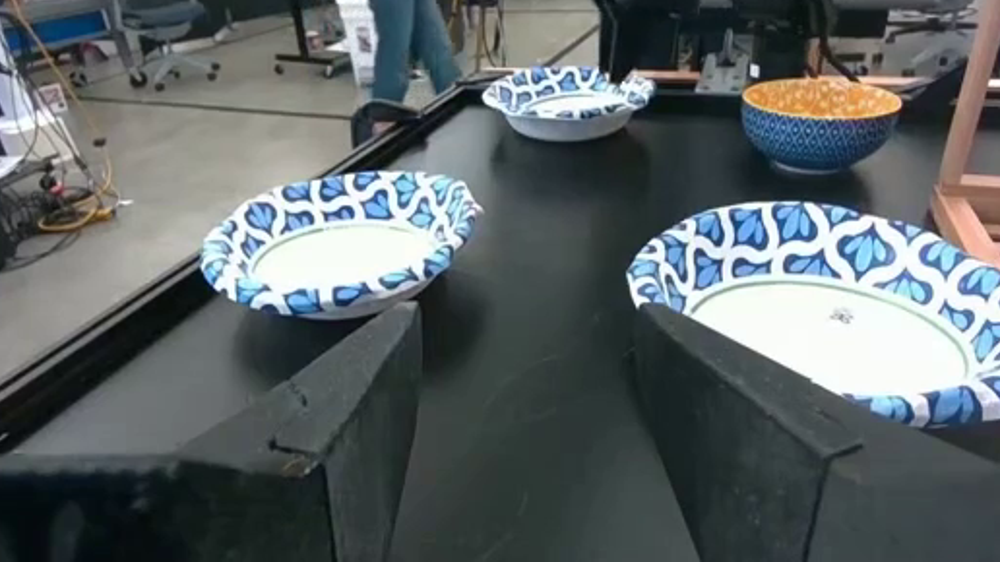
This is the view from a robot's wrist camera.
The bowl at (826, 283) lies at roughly 359 mm from the camera.
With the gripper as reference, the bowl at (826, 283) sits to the right.
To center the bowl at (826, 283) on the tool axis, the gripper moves 193 mm to the right and 102 mm down.
